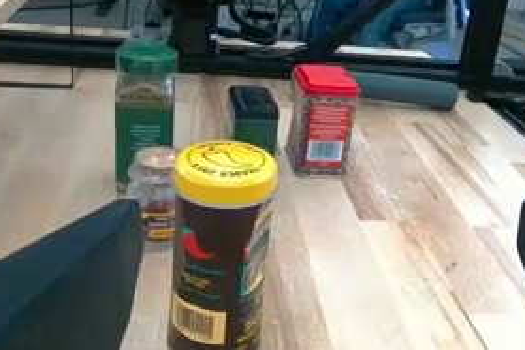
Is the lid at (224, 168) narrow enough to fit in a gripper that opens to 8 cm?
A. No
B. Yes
B
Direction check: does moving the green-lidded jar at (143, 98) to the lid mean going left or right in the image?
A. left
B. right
B
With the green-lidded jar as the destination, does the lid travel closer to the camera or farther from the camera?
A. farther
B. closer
A
